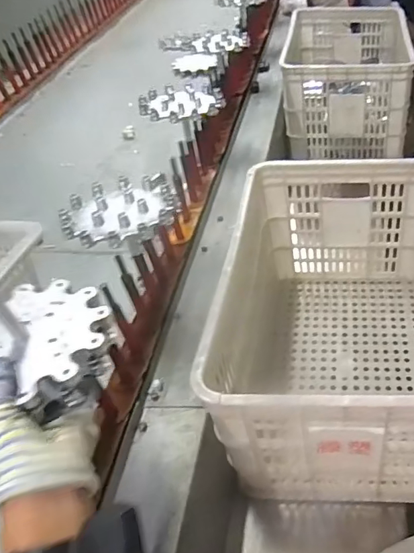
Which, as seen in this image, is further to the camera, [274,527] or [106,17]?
[106,17]

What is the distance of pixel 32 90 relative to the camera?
1.525 m

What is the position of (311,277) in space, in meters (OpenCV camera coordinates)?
(0.237, 0.007, 1.003)

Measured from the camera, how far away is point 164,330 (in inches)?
29.25

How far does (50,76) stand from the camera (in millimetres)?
1590

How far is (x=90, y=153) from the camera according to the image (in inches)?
48.16

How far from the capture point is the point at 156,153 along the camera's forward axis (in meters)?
1.192

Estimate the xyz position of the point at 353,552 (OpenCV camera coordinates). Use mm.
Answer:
(204, 391, 579)

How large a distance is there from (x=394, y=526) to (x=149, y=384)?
409mm

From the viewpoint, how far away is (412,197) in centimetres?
83.2

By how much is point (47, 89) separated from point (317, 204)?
0.983 meters

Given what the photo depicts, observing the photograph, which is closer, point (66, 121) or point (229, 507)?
point (229, 507)

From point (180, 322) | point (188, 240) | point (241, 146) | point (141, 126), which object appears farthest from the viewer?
point (141, 126)

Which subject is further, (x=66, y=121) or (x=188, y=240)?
(x=66, y=121)

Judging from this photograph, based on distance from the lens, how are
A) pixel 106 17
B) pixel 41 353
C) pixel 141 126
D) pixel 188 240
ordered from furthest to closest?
pixel 106 17 > pixel 141 126 > pixel 188 240 > pixel 41 353

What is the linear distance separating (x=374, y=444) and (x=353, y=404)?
0.361 feet

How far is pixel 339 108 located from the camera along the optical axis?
1195 millimetres

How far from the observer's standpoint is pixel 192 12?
1.861 metres

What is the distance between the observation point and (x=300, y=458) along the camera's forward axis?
0.570 m

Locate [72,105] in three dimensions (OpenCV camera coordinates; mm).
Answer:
(-333, -447, 1428)

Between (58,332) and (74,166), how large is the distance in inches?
31.48

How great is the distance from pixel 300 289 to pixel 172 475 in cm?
53.8
